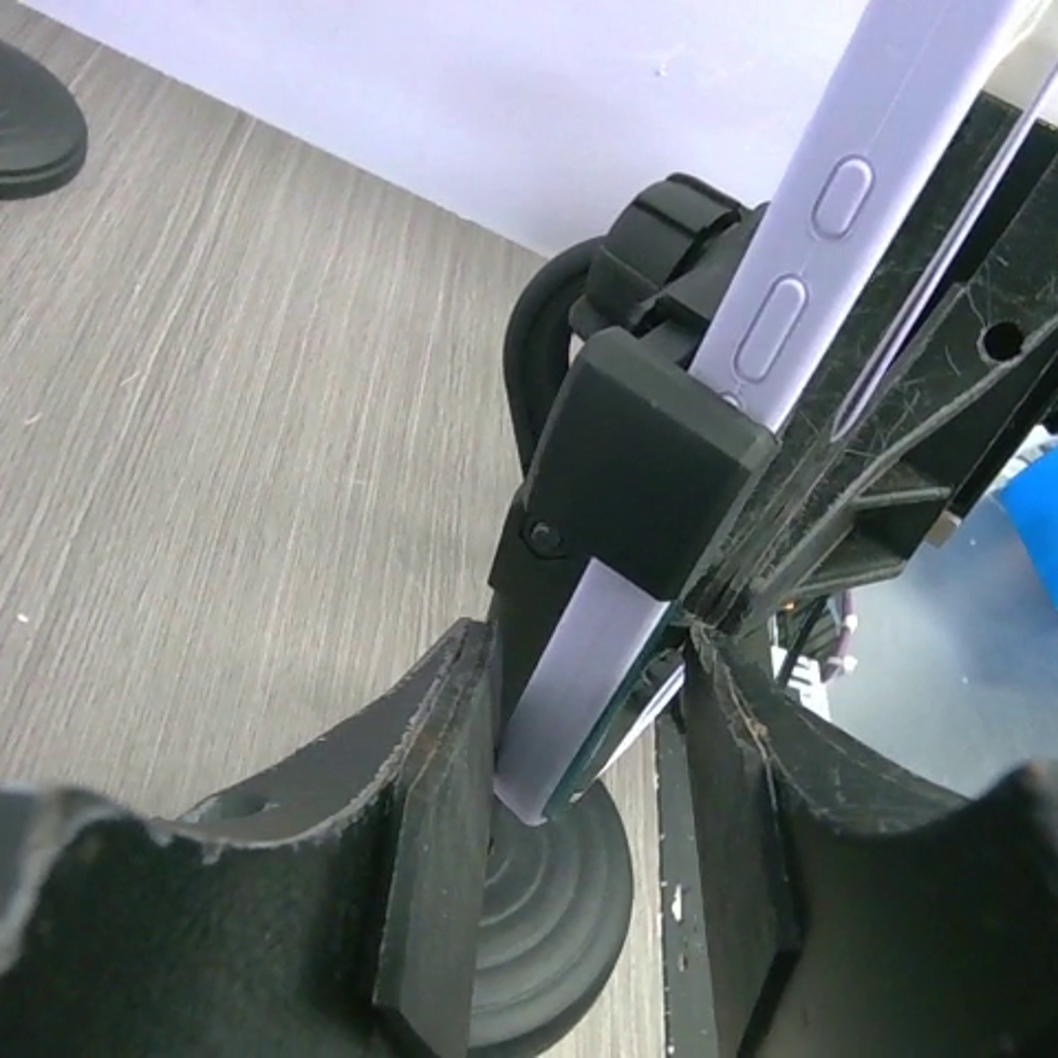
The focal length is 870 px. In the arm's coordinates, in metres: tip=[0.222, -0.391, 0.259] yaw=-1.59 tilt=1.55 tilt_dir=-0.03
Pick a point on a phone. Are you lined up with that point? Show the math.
Phone: at (909, 76)
Spot straight below the gripper: (276, 943)
Error right in the picture: about -0.021 m, after correcting for the viewing angle (in raw pixels, the point is right of the landing spot)
Error up in the picture: about 0.000 m
Picture right, in the arm's axes = (cos(yaw), sin(yaw)) = (cos(-1.59), sin(-1.59)) = (-0.019, -1.000)
Picture up, in the arm's axes = (-sin(yaw), cos(yaw)) = (1.000, -0.019)
Move = error right * picture right + error up * picture up = -0.021 * (-0.019, -1.000) + 0.000 * (1.000, -0.019) = (0.000, 0.021) m
Target = tip + move = (0.222, -0.391) + (0.000, 0.021) = (0.222, -0.370) m
Distance to move = sqrt(0.000^2 + 0.021^2) = 0.021 m
Lined up (within 0.02 m)? 0.021 >= 0.02, so no
